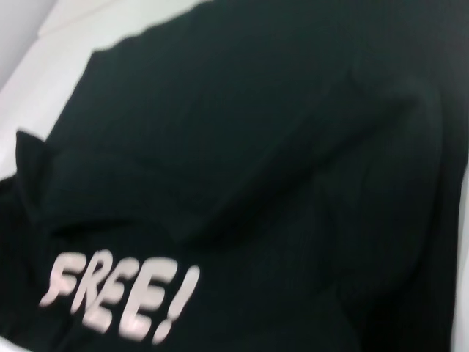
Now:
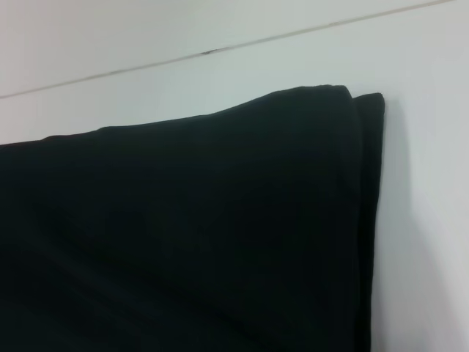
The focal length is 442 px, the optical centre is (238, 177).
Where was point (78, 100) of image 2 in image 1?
out of view
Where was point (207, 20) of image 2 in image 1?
out of view
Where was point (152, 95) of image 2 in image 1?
out of view
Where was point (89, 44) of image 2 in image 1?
out of view
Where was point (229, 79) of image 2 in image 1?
out of view
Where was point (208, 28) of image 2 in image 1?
out of view
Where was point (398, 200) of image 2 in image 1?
out of view
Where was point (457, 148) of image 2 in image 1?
out of view
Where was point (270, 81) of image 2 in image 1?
out of view
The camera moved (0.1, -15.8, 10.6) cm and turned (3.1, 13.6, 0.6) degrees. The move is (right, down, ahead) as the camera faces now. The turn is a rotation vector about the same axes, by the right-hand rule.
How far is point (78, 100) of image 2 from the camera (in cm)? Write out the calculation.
Match in image 1: out of view, so can't triangulate
Estimated depth ≈ 46.0 cm
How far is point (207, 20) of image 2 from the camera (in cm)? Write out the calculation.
Match in image 1: out of view, so can't triangulate
Estimated depth ≈ 44.4 cm
